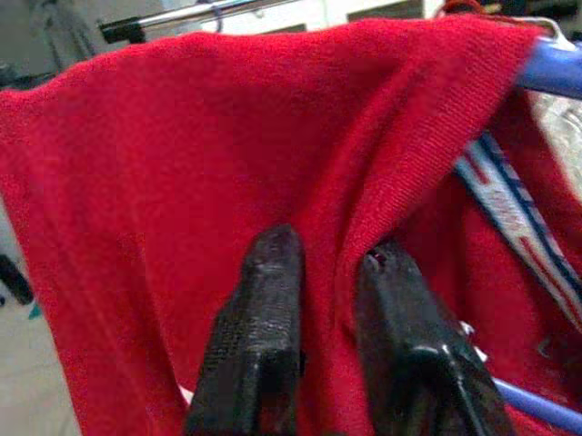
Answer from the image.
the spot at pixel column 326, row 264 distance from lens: 92 mm.
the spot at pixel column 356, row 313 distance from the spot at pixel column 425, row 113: 43 mm.
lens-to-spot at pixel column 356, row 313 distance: 77 mm.
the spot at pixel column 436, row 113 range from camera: 73 mm.
